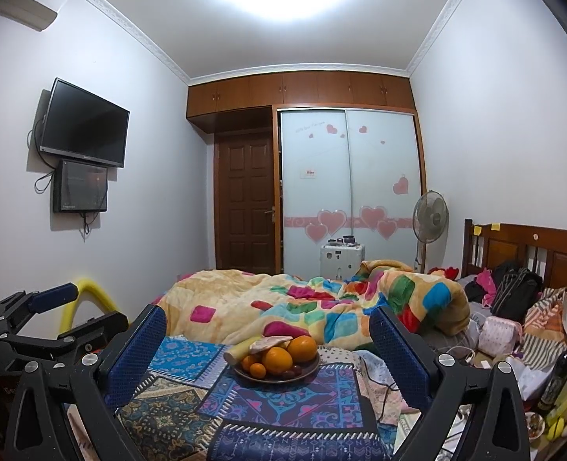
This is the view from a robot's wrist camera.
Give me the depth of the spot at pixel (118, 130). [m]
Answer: 1.289 m, roughly.
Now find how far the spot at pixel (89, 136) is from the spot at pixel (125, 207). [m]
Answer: Close to 0.654 m.
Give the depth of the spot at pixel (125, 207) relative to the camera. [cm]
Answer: It's about 154.2 cm away.
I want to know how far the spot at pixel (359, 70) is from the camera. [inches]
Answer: 84.7 in.
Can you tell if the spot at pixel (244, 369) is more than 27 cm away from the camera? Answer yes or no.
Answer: yes
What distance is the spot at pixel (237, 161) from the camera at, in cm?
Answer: It's roughly 306.1 cm from the lens.
